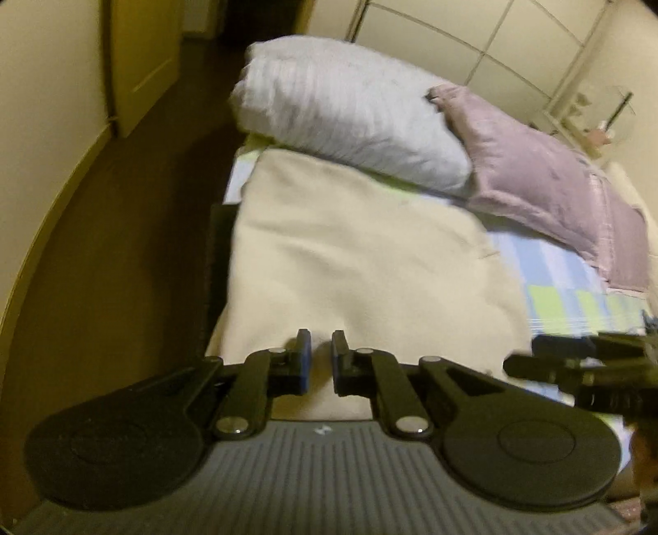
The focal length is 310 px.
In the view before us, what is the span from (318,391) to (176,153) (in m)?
1.343

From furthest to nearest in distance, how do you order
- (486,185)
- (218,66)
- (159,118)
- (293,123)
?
(218,66) > (159,118) > (486,185) > (293,123)

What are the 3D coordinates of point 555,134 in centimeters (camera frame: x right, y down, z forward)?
(162.2, -91.7, 158.9)

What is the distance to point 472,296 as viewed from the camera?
8.81 inches

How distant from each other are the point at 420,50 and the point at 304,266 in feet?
6.844

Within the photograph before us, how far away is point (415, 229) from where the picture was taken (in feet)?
0.800

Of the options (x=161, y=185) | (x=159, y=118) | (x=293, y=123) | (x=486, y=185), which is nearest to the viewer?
(x=293, y=123)

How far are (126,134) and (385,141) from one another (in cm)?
127.0

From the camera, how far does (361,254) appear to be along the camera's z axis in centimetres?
20.9

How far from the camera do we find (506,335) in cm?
21.2

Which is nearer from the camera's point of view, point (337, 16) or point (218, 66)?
point (337, 16)

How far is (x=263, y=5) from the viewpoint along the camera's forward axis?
1.892 metres

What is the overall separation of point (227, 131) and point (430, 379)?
1.530 m

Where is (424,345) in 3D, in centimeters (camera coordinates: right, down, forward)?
(6.0, 5.2, 18.2)

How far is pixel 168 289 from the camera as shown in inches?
33.97

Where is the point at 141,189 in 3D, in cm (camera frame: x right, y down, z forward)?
(-74.4, -28.8, 102.3)

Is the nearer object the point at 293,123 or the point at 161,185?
the point at 293,123

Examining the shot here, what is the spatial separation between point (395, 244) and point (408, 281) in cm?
3.2

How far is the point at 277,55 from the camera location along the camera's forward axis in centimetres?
60.9

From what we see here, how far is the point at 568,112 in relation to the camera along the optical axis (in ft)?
5.437

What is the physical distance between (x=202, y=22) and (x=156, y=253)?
2386 mm

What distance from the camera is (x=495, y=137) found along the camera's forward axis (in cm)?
63.2

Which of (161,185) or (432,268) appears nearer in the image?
(432,268)
